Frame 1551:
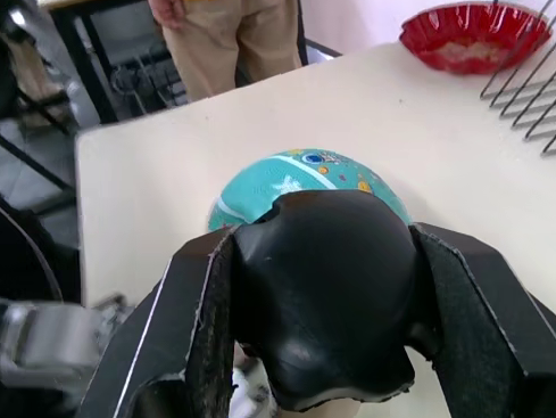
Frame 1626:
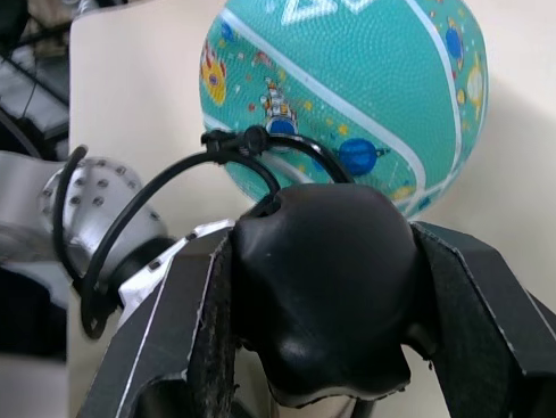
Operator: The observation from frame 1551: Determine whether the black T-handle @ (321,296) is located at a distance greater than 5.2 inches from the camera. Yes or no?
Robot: no
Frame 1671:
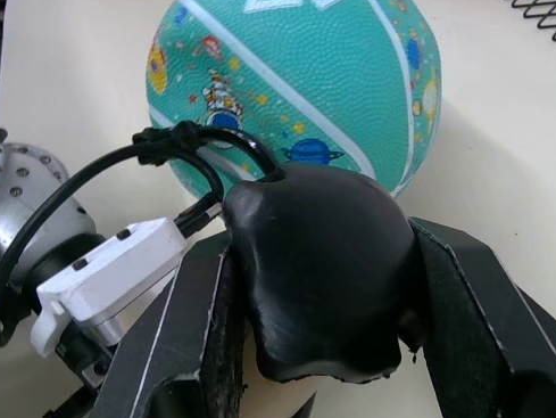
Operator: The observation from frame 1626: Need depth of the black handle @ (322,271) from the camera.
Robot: about 3.1 inches
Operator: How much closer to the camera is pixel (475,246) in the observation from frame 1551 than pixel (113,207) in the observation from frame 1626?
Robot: 6.8 inches
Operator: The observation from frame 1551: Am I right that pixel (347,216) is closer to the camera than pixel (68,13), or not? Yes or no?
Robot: yes
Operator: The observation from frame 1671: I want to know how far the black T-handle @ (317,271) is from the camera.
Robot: about 3.1 inches
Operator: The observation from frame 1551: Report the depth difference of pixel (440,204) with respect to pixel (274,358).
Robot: about 16.9 inches
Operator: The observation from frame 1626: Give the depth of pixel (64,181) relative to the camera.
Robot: about 9.5 inches
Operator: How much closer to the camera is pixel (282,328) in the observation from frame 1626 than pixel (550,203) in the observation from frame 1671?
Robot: 9.3 inches
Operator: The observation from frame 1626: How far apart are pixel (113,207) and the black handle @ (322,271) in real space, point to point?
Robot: about 7.8 inches
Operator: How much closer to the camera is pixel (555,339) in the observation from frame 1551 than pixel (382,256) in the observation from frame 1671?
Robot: 0.8 inches
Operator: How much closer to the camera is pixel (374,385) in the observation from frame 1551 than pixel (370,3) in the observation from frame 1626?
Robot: 5.0 inches
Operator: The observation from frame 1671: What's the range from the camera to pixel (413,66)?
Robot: about 8.5 inches
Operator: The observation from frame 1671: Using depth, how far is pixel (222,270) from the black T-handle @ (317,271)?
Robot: about 0.7 inches
